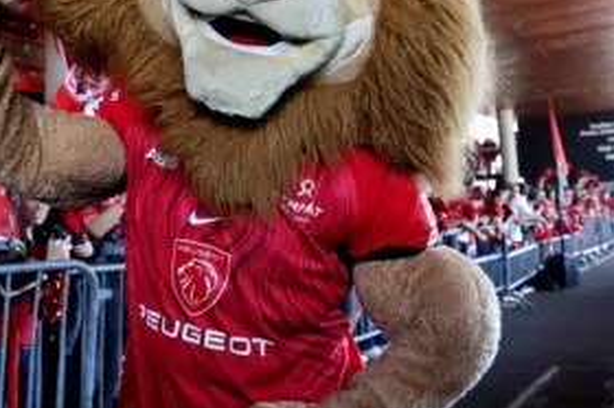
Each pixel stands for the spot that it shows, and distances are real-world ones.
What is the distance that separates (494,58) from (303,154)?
0.59 m

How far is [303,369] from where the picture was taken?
1238mm

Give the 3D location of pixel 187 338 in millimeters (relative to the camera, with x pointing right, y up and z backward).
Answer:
(-208, -228, -1214)

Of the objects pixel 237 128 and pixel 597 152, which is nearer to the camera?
pixel 237 128

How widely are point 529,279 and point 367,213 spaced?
1129 centimetres

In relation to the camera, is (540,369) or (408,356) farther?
(540,369)

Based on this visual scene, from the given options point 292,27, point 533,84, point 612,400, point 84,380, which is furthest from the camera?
point 533,84

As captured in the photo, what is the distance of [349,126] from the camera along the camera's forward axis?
4.02 ft

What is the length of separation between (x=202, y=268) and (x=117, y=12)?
1.68ft

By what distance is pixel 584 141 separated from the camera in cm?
2131

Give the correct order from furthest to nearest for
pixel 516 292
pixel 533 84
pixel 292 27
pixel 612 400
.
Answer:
1. pixel 533 84
2. pixel 516 292
3. pixel 612 400
4. pixel 292 27

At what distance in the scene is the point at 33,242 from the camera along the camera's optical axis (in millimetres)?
3583

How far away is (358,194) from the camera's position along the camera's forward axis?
122cm

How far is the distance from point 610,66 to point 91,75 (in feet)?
49.9

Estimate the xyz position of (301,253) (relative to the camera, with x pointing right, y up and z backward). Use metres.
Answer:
(-0.01, -0.08, -1.21)

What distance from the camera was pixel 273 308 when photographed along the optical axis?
1201mm

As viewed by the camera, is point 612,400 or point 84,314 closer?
point 84,314

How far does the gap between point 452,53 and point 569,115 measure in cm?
2173

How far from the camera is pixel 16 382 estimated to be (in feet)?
9.86

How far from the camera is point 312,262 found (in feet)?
3.98

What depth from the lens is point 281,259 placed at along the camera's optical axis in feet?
3.92

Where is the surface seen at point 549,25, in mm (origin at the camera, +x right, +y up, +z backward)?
(3789, 2857, -11383)

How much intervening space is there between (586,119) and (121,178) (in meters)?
21.9
